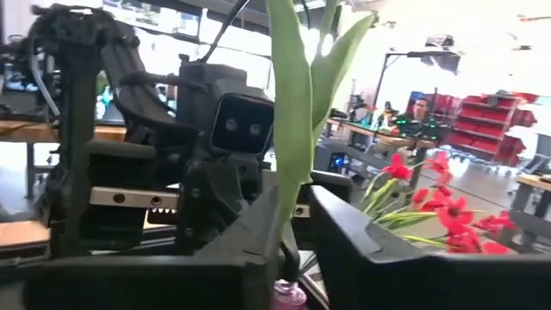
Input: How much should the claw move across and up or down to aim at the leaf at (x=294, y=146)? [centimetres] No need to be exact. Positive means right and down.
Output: 0, -2
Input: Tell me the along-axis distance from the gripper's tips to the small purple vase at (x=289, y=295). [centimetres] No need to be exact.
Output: 21
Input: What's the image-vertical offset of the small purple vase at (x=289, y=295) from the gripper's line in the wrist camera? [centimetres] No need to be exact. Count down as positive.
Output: 28
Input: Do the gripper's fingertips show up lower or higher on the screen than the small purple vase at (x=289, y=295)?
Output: higher
